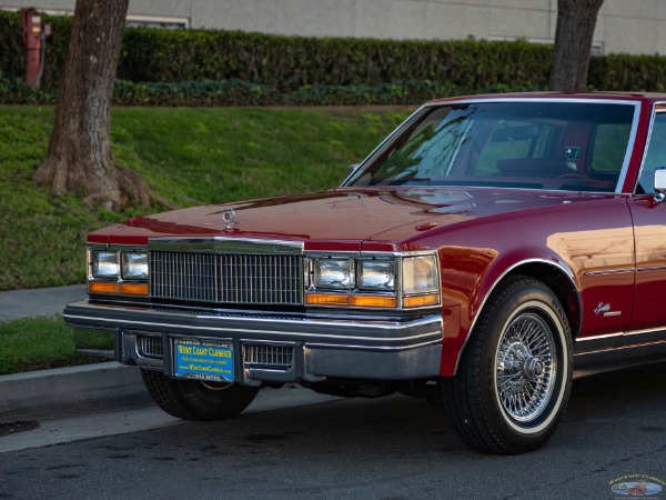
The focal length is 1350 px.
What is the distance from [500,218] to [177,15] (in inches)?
633

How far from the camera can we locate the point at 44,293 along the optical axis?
10602 millimetres

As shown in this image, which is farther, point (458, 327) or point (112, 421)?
point (112, 421)

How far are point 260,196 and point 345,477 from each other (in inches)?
379

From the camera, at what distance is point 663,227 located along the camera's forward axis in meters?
6.84

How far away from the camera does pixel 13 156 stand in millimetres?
14039

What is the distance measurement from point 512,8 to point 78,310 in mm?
21055

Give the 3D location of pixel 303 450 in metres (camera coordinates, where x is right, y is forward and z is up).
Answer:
(-0.14, 6.34, -0.94)

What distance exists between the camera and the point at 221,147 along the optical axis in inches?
662

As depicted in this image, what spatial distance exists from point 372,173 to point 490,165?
0.74 m

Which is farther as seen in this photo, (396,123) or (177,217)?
(396,123)

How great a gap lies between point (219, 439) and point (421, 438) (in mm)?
989

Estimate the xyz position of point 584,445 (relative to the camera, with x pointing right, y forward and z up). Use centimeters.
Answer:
(119, 638, -92)

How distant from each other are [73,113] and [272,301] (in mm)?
7855

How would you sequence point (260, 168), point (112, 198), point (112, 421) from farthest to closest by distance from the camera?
point (260, 168) → point (112, 198) → point (112, 421)

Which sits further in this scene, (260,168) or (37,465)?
(260,168)

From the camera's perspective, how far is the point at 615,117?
7.23 m

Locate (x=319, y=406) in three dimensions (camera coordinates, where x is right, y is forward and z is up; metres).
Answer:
(-0.08, 7.54, -0.87)

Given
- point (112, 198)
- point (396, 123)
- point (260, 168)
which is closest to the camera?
point (112, 198)

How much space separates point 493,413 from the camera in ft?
19.2

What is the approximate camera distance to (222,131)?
1736 cm

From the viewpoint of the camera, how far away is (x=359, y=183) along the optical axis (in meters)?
7.56

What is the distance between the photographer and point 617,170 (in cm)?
700
